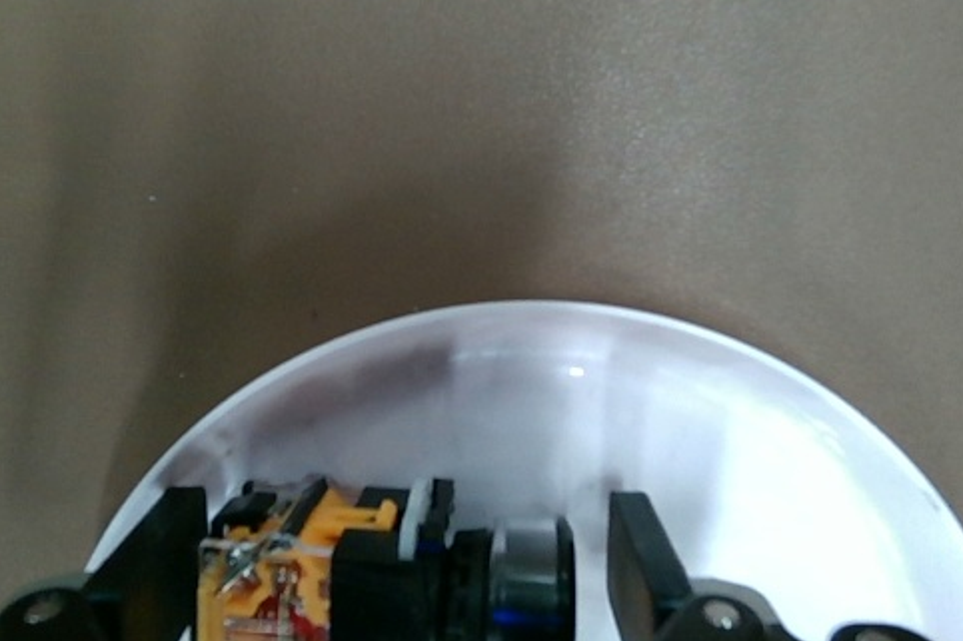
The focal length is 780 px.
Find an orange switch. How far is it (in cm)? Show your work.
Location: (346, 614)
Opposite edges: (198, 595), (574, 595)
Span in pixels = 574 - 198 = 376 px
Real span ≈ 6.4 cm
Depth = focal length · real span / span in pixels = 780 · 6.4 / 376 = 13.3 cm
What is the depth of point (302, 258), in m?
0.155
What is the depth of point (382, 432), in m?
0.152
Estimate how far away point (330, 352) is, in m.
0.139
